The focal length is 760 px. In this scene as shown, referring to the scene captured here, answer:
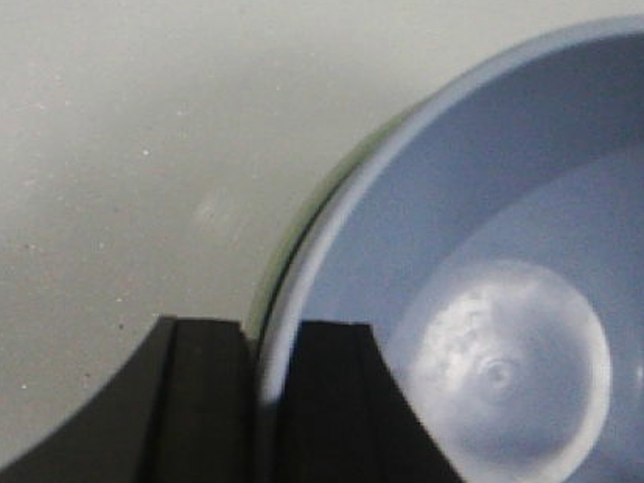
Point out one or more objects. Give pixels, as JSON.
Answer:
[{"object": "green bowl", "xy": [288, 247]}]

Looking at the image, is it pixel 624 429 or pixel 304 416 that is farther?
pixel 624 429

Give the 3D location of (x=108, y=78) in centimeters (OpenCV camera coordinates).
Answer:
(-5.3, -4.1, 18.6)

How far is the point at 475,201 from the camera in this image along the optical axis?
0.518 ft

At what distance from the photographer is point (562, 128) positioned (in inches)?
5.78

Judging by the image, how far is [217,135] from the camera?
0.19 m

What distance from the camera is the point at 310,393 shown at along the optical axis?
0.316 ft

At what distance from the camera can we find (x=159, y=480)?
0.08 meters

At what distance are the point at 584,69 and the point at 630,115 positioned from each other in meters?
0.02

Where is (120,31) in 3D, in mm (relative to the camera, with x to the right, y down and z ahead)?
(-50, -53, 186)

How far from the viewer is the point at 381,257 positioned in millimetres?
152

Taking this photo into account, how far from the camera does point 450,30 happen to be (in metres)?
0.21

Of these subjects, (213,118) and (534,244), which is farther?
(213,118)

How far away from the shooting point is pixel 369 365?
0.10 metres

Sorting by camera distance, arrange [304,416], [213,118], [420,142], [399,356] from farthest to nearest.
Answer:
[213,118]
[399,356]
[420,142]
[304,416]

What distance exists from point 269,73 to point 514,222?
7.3cm

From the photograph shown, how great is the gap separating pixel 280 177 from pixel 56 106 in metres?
0.06

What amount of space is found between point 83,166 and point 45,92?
0.02m
